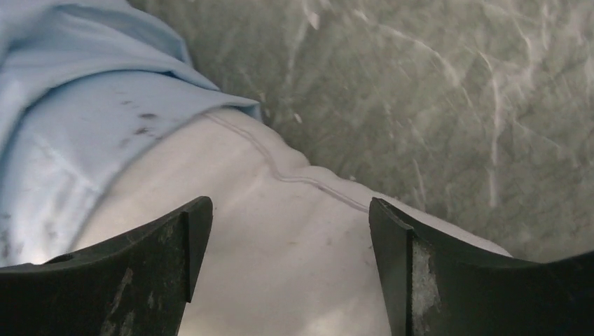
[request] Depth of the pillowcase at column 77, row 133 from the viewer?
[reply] 0.160 m.
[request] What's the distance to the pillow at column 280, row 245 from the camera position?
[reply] 0.154 m.
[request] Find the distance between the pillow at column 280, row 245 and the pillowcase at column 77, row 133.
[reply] 0.123 m.
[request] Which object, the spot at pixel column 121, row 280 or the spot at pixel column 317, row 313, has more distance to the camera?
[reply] The spot at pixel column 317, row 313.
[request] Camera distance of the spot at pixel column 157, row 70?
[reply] 0.206 m.
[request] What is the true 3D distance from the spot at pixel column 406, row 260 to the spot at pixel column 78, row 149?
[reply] 0.166 m.
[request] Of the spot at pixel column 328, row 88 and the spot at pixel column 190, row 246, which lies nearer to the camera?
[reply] The spot at pixel column 190, row 246.
